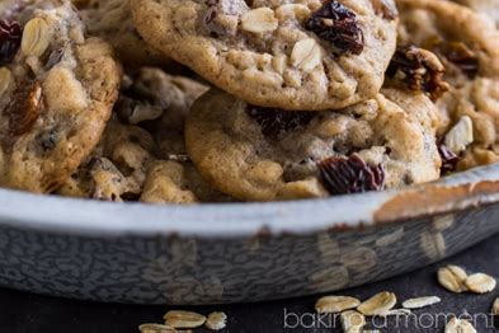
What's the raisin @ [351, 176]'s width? Roughly 0.9 cm
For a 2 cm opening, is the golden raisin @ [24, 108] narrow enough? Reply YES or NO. YES
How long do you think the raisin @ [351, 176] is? Roughly 1.5 cm
